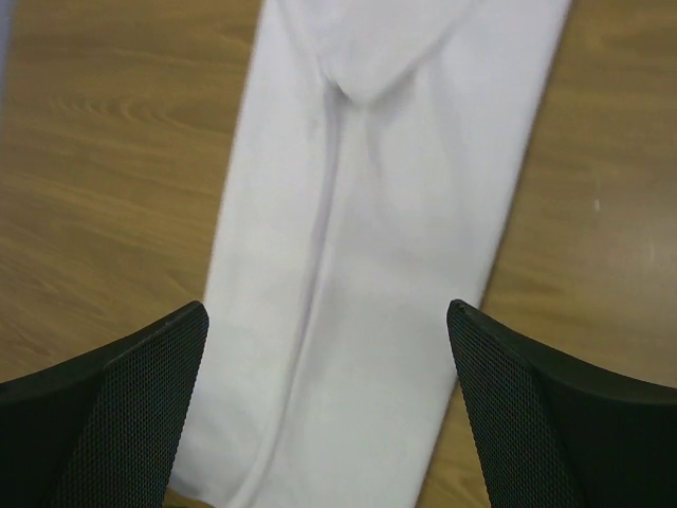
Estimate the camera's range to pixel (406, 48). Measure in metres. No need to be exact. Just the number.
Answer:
0.29
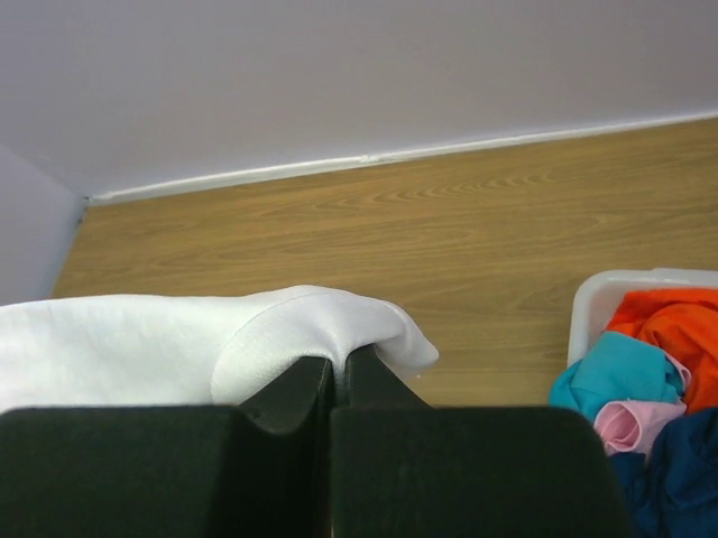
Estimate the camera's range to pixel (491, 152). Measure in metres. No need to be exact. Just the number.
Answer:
0.62
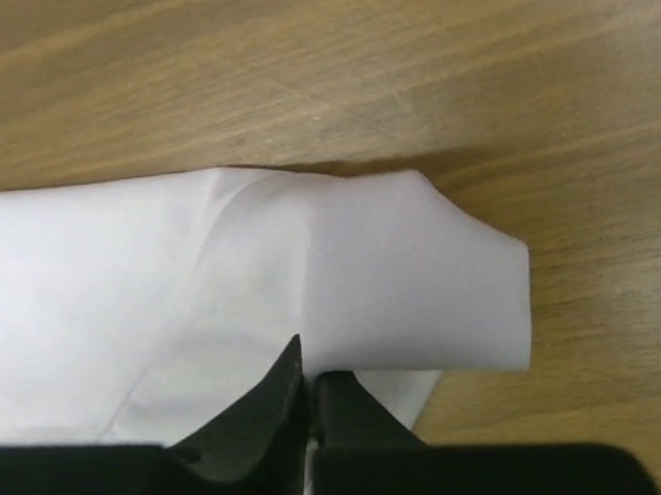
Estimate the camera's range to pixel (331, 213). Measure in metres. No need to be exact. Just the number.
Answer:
0.14
